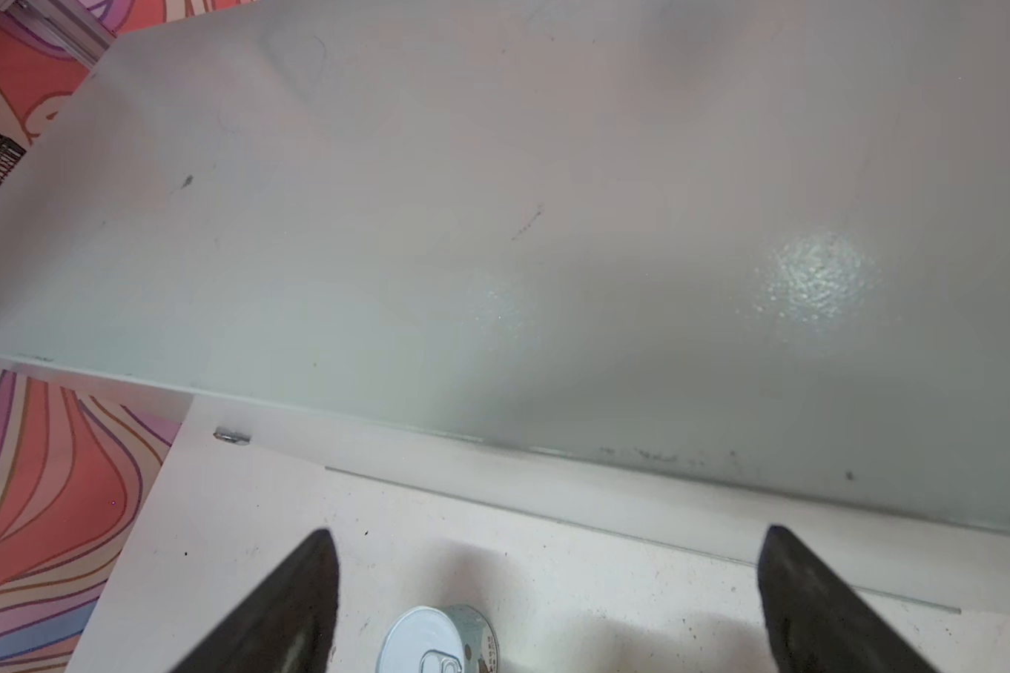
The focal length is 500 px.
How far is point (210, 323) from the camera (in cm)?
17.1
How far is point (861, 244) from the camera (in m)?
0.111
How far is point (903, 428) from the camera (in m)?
0.093
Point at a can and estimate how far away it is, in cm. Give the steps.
Location: (437, 663)
Endpoints: (377, 661), (497, 661)
Span in the image = 497 - 377 = 120 px
True span ≈ 9.1 cm
Depth = focal length * true span / span in the image = 500 * 9.1 / 120 = 37.9 cm
